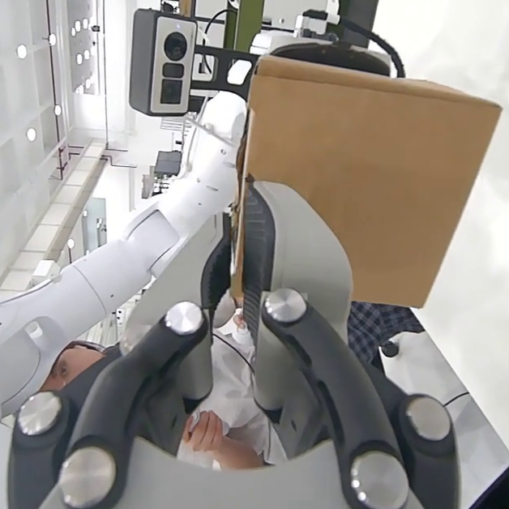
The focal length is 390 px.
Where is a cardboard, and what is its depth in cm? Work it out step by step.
Position in the image: (386, 157)
Edge pixels: (245, 140), (461, 214)
Apparent size = sqrt((461 - 245)^2 + (214 - 140)^2) = 228 px
Real size ≈ 9.0 cm
Depth = focal length * real size / apparent size = 390 * 9.0 / 228 = 15.4 cm
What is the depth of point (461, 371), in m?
0.390
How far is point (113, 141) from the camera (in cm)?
649.0
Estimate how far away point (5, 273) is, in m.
5.400
